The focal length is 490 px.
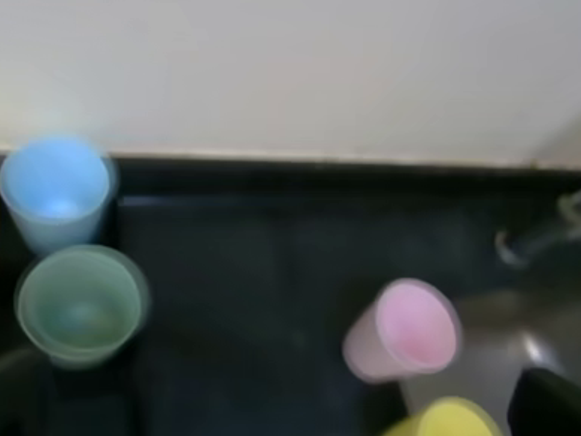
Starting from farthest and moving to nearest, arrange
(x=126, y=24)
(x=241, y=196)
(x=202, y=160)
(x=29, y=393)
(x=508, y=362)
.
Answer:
(x=508, y=362), (x=241, y=196), (x=202, y=160), (x=126, y=24), (x=29, y=393)

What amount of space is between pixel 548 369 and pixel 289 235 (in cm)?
34.2

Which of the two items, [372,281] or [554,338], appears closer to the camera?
[372,281]

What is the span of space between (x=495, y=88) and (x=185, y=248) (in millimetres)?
338

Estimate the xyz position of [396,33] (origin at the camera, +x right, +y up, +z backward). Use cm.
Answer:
(8.2, 14.4, -39.1)

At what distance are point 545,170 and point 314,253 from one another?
0.378 meters

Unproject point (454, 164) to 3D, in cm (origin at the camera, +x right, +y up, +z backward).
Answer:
(19.9, 6.4, -60.9)

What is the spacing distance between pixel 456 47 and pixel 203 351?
0.336 m

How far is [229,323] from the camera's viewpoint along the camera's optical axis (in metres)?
0.432

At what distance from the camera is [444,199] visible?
649mm

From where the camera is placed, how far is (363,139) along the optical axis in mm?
509

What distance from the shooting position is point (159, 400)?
14.61 inches

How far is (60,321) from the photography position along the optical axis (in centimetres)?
33.7

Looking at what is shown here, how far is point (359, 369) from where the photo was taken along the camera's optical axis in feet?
1.465

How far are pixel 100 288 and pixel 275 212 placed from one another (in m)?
0.224

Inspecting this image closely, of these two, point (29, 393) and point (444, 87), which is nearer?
point (29, 393)

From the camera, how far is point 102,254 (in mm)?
317

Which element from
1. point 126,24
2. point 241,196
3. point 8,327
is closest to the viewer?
point 126,24

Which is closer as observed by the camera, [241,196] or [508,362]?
[241,196]

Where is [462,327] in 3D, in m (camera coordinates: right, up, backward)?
(0.191, -0.123, -0.548)

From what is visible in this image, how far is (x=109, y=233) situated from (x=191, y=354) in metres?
0.131

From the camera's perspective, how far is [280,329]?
0.450m

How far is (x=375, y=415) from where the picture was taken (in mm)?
445
